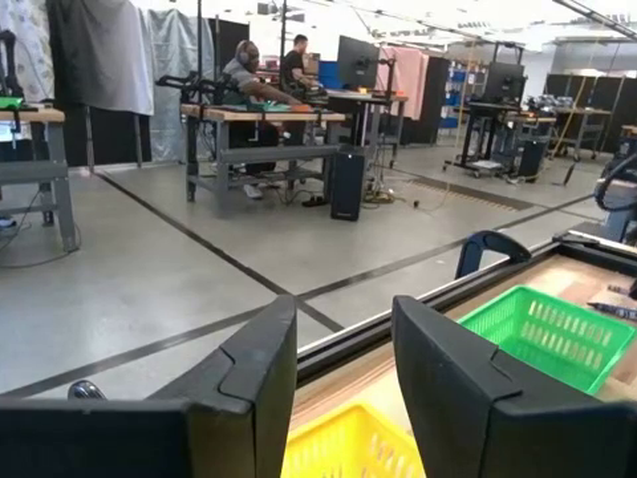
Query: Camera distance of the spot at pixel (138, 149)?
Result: about 5.05 m
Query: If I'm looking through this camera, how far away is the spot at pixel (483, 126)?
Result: about 5.63 m
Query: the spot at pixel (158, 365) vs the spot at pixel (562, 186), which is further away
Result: the spot at pixel (562, 186)
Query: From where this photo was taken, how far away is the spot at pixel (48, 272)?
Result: about 2.40 m
